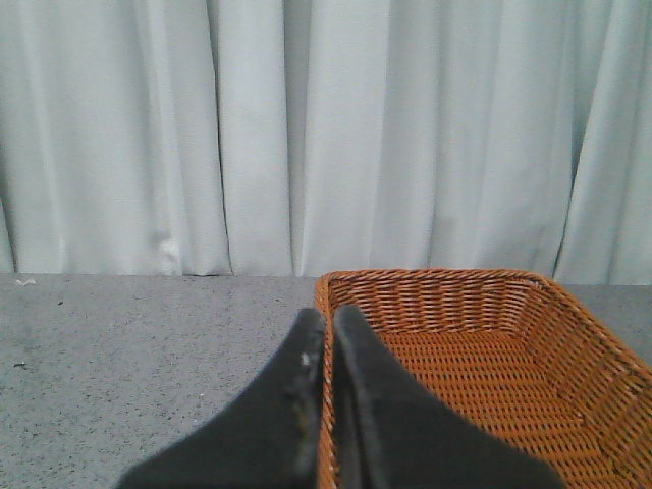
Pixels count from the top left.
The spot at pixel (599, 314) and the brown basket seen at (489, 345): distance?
approximately 192 mm
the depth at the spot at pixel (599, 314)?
approximately 598 mm
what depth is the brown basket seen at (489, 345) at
approximately 496 mm
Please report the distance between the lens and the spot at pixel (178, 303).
approximately 597 mm
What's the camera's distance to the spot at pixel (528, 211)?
approximately 625 mm
